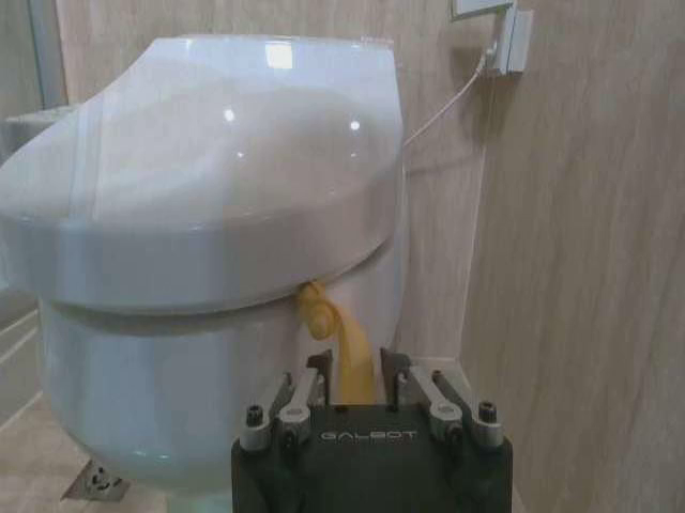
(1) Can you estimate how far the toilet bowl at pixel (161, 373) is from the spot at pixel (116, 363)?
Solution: 3.1 cm
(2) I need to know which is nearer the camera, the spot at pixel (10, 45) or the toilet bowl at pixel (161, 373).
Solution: The toilet bowl at pixel (161, 373)
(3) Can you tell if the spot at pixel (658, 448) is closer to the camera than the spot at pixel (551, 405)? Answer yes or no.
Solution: Yes
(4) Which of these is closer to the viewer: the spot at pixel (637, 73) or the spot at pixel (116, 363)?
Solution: The spot at pixel (116, 363)
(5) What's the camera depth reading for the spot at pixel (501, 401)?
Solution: 68.1 cm
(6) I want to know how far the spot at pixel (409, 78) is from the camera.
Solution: 82.1 cm
